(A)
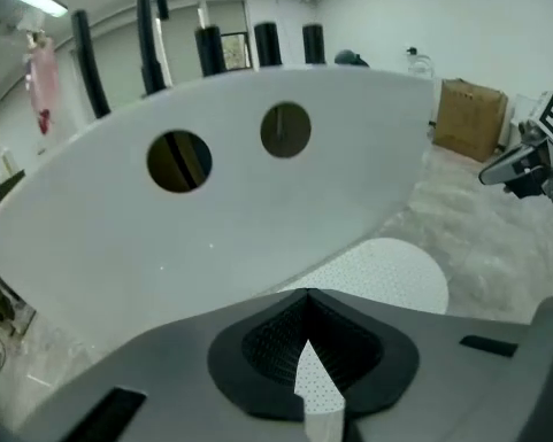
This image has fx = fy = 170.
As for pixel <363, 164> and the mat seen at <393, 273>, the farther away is the mat seen at <393, 273>.
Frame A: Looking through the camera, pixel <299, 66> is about 9.7 inches away.
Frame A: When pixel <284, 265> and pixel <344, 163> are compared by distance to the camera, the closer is pixel <344, 163>.
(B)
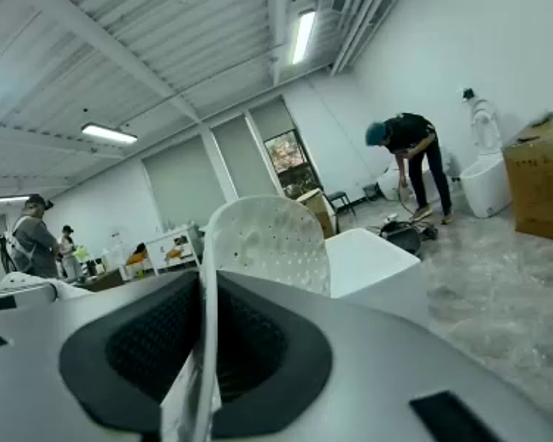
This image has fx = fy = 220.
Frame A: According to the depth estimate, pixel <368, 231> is 25.4 inches from the camera.
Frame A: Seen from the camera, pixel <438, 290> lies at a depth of 16.2 inches.
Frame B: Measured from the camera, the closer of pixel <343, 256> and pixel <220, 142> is pixel <343, 256>.
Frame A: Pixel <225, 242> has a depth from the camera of 16.0 inches.
